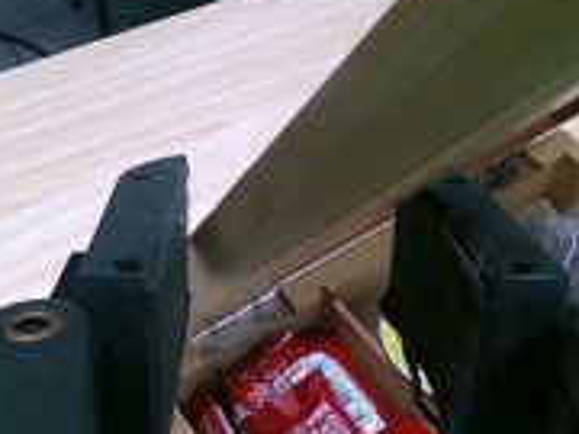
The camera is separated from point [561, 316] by 3.0 inches.
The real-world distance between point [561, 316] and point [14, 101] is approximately 15.8 inches.
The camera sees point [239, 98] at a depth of 17.2 inches.
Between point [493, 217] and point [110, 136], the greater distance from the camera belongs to point [110, 136].
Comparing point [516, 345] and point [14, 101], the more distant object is point [14, 101].
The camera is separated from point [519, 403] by 3.2 inches.
